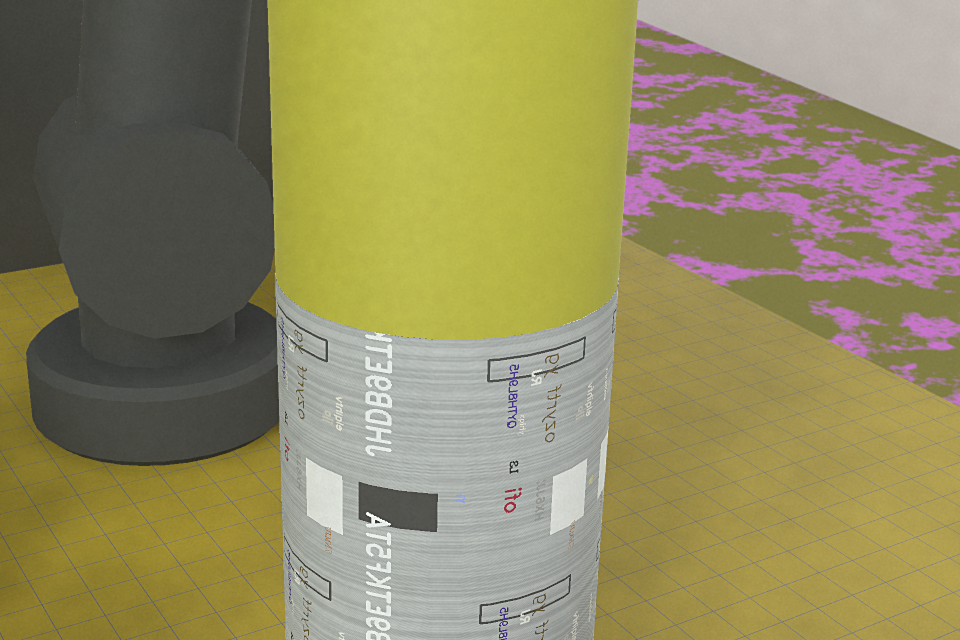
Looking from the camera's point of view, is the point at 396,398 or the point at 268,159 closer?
the point at 396,398

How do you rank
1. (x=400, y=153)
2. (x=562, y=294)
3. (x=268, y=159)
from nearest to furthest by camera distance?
(x=400, y=153) < (x=562, y=294) < (x=268, y=159)

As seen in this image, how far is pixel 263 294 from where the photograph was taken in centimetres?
76.3

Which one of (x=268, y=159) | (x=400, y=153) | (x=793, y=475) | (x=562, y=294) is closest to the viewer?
(x=400, y=153)

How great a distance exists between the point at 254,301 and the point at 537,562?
415 millimetres

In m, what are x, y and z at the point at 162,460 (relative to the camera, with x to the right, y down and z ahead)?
(-0.128, 0.057, 0.587)

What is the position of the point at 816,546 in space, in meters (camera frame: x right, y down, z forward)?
(0.127, 0.086, 0.549)

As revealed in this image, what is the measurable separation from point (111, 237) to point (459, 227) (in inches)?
10.49

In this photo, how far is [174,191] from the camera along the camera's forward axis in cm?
55.5

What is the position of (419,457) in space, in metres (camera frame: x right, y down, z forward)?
(-0.014, 0.033, 0.347)

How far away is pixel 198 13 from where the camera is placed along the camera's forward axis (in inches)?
21.56

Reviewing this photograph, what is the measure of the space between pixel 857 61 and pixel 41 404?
3.683 meters

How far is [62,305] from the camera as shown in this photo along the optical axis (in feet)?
2.434

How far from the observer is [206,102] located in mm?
563

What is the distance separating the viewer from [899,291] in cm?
275.9

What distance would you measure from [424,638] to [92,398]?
10.14 inches

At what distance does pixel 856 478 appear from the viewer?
0.599 m

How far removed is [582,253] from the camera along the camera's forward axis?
34.1 cm

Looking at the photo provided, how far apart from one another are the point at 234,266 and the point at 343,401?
240 mm

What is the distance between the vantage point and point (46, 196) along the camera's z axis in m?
0.586

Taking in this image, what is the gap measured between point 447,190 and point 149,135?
0.255 meters

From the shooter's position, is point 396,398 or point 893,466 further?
point 893,466

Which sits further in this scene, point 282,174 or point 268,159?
point 268,159
